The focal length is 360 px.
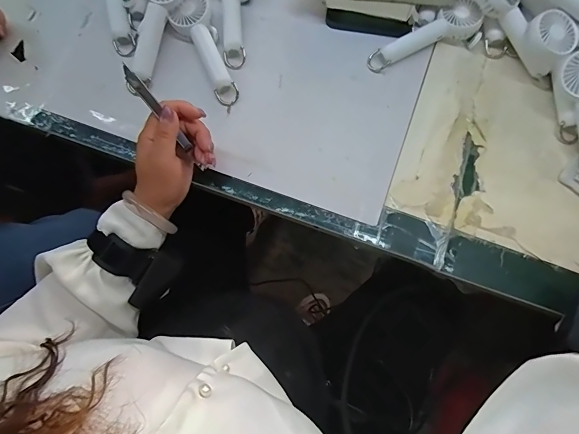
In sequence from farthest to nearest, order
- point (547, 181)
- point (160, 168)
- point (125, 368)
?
point (547, 181)
point (160, 168)
point (125, 368)

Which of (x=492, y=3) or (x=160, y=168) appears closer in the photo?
(x=160, y=168)

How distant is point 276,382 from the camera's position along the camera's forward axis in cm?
38.2

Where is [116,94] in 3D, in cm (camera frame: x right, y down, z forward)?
(-24.6, -17.8, 52.8)

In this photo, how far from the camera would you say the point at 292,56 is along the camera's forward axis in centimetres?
48.5

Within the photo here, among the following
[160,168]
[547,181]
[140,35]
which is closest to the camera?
[160,168]

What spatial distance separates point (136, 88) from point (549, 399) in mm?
478

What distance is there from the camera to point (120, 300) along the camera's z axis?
16.08 inches

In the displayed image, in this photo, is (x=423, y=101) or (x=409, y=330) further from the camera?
(x=409, y=330)

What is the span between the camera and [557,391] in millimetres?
314

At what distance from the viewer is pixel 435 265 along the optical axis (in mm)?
410

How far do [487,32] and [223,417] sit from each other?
53.8cm

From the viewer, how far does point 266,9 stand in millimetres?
503

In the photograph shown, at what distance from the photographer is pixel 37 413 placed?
7.62 inches

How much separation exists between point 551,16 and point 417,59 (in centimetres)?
15.5

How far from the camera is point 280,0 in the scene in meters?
0.511

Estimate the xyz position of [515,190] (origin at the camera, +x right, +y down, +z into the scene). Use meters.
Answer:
(0.274, -0.033, 0.423)

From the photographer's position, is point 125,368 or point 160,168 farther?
point 160,168

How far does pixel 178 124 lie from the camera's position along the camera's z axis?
1.236 ft

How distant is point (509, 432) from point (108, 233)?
431mm

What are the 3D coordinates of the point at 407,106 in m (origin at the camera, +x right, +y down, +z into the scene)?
(0.155, -0.146, 0.460)

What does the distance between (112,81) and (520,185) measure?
0.561 m

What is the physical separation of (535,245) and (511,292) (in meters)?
0.063
